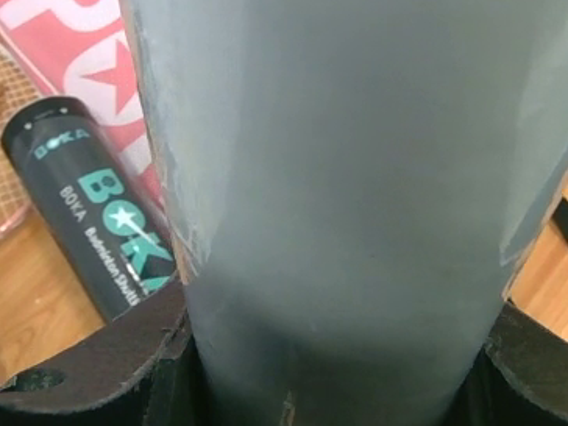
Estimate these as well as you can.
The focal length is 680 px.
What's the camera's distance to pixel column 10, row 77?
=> 57.3 centimetres
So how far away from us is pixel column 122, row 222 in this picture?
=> 42.6 centimetres
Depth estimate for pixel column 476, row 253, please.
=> 6.6 centimetres
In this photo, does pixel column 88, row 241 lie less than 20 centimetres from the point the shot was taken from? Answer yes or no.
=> no
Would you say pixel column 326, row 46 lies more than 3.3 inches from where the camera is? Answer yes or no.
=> no
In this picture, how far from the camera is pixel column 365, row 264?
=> 6.4 centimetres
